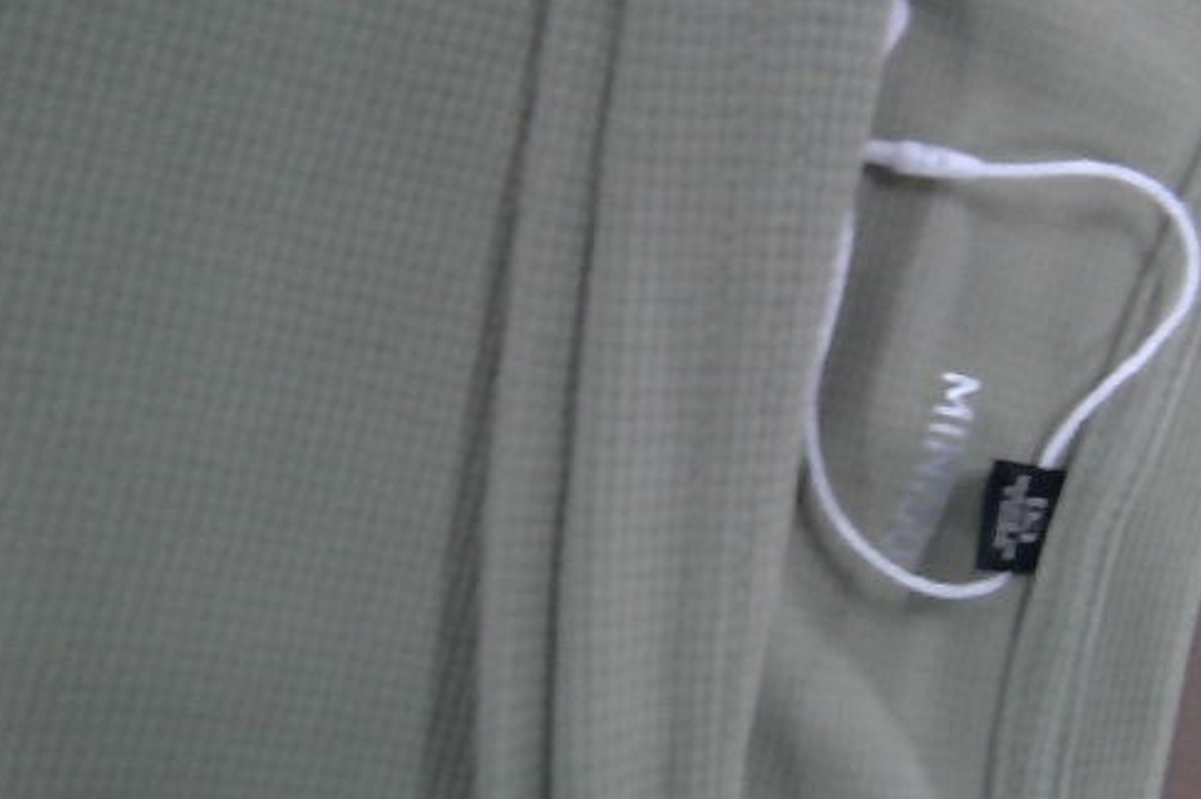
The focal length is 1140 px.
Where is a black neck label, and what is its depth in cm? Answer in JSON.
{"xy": [1022, 491], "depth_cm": 15.0}
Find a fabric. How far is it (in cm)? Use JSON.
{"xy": [408, 667], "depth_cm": 13.7}
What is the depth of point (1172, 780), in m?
0.161
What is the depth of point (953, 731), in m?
0.154
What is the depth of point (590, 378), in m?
0.132
